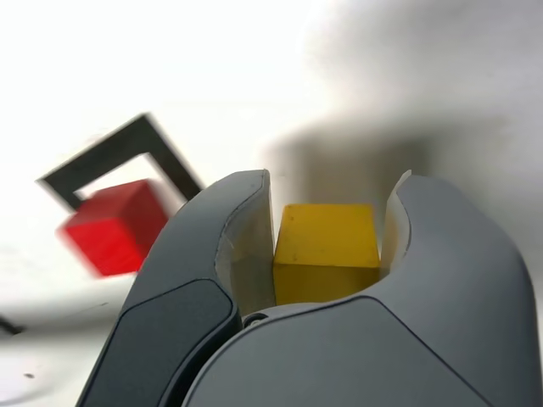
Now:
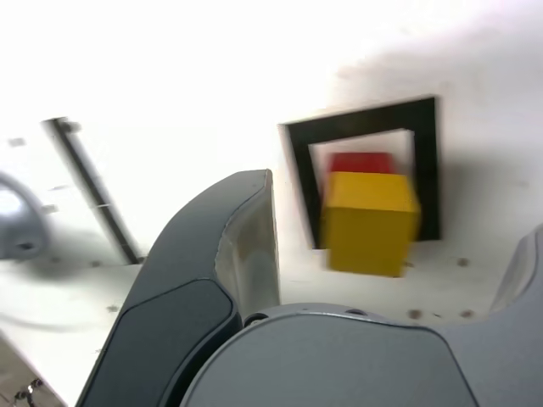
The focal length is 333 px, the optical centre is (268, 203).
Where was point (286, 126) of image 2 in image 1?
[43, 181]
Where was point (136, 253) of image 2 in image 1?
[11, 324]
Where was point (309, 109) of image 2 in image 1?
[51, 160]
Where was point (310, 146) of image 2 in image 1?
[74, 193]
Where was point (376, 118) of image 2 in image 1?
[110, 151]
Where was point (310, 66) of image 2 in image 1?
[22, 120]
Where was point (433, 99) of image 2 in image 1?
[146, 118]
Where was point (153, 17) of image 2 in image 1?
out of view
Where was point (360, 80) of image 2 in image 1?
[72, 120]
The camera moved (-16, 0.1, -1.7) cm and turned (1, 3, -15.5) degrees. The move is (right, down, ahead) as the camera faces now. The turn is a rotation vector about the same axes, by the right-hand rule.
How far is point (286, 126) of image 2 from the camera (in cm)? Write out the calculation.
Same point in image 1: (43, 181)
Lens distortion: small
Corrected for the turn = (43, 181) rotated by (-1, -3, 15.5) degrees = (31, 122)
Shift in x = 31 - 286 = -255 px
Pixels from centre = 31 - 268 = -237 px
Depth = (focal length · move right - pixels from centre · move ahead) / shift = (333 · (-16) - (-237) · (-1.7)) / (-255) = (-5328 - 402.9) / (-255) = -5730.9 / (-255) = 22.5 cm
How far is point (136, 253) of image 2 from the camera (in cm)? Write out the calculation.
Same point in image 1: (11, 324)
Lens distortion: small
Corrected for the turn = (11, 324) rotated by (-1, -3, 15.5) degrees = (-45, 257)
Shift in x = -45 - 136 = -181 px
Pixels from centre = -45 - 268 = -313 px
Depth = (focal length · move right - pixels from centre · move ahead) / shift = (333 · (-16) - (-313) · (-1.7)) / (-181) = (-5328 - 532.1) / (-181) = -5860.1 / (-181) = 32.4 cm
